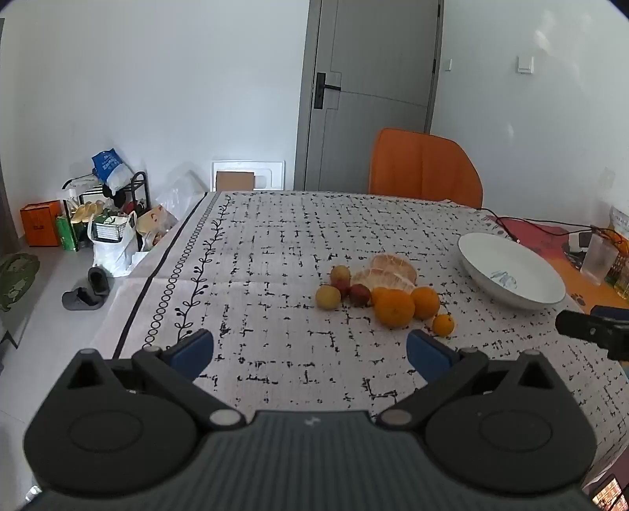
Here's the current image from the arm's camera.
Distance from the point at 361,33 to the point at 112,129?
[A] 1.73 metres [B] 0.88 metres
A
From where this photo was taken, how far away is the point at 398,141?
[A] 0.89 metres [B] 0.42 metres
A
i need the depth for the point at 361,33
[A] 2.60 metres [B] 1.37 metres
B
How far apart are the point at 315,237 and the point at 183,139 in real space, point to point?
[A] 3.50 metres [B] 2.36 metres [C] 1.60 metres
C
depth of the point at 112,129
[A] 1.48 metres [B] 2.68 metres
A
